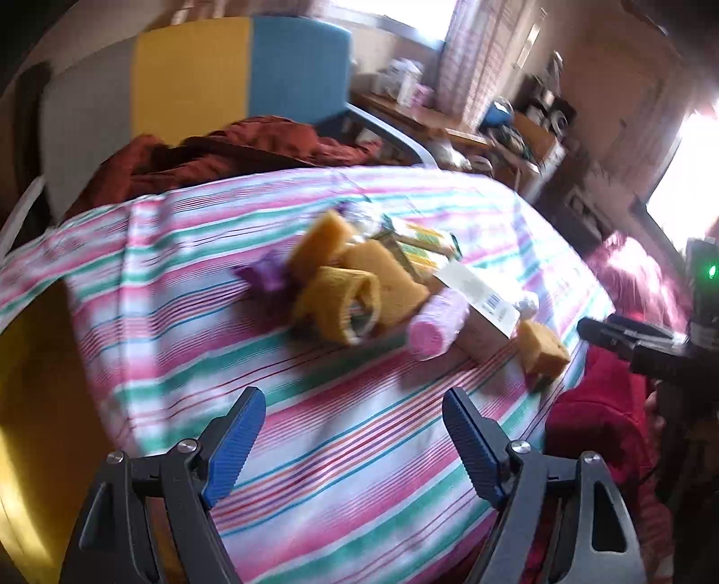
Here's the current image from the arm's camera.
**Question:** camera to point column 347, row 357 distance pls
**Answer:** Maybe 23 centimetres.

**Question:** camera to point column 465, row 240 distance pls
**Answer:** Maybe 40 centimetres.

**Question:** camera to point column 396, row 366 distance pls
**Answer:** Maybe 24 centimetres.

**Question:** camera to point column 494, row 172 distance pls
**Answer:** Maybe 166 centimetres.

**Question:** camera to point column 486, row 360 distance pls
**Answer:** Maybe 27 centimetres.

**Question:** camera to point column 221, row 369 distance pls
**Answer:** Maybe 20 centimetres.

